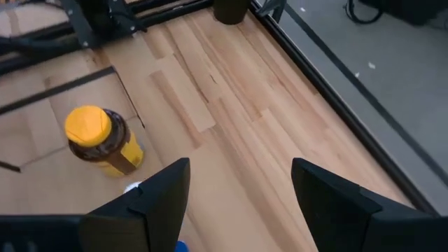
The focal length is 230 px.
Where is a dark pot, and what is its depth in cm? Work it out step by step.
Position in the image: (231, 10)
Edge pixels: (213, 12), (245, 12)
Apparent size = 245 − 213 = 32 px
True size ≈ 8.2 cm
Depth = focal length × true size / apparent size = 230 × 8.2 / 32 = 58.9 cm
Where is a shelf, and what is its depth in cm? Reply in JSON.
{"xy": [67, 87], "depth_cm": 27.7}
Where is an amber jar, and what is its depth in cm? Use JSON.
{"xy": [104, 140], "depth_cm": 27.3}
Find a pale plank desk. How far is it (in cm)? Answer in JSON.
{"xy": [231, 119], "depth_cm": 48.5}
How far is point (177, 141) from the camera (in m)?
0.453
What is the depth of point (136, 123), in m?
0.414
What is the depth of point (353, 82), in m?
1.668
